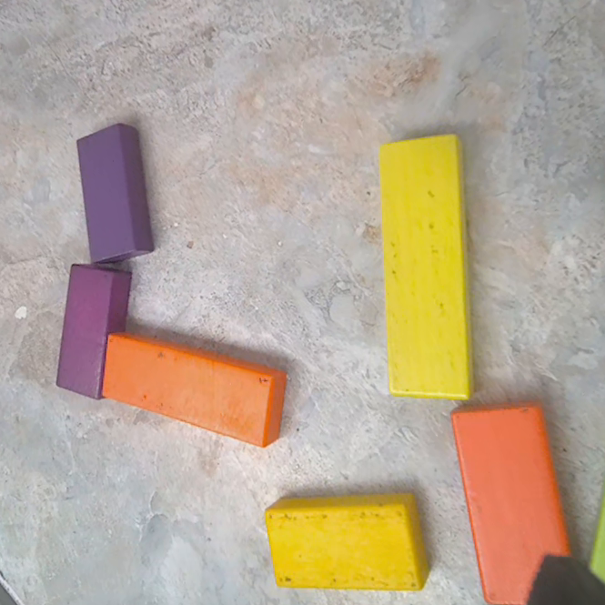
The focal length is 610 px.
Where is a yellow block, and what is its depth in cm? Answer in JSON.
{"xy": [417, 164], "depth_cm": 23.4}
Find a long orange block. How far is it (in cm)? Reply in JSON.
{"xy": [223, 395], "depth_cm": 26.9}
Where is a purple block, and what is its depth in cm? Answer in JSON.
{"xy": [95, 316], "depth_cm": 30.7}
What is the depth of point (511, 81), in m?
0.23
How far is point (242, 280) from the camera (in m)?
0.28
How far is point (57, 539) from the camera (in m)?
0.33
